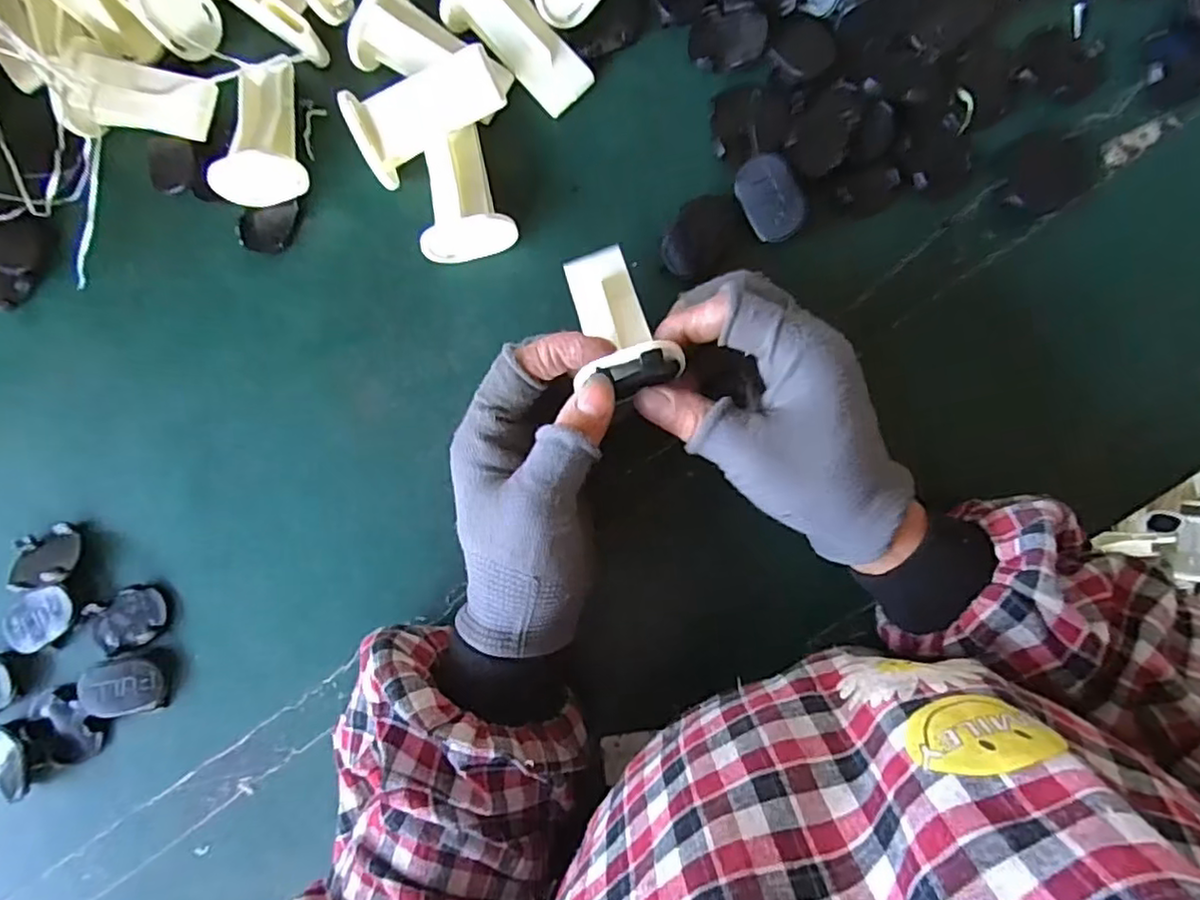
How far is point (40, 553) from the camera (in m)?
0.33
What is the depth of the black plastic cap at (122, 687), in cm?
33.3
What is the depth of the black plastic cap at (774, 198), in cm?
32.5
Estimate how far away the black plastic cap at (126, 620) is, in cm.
33.7
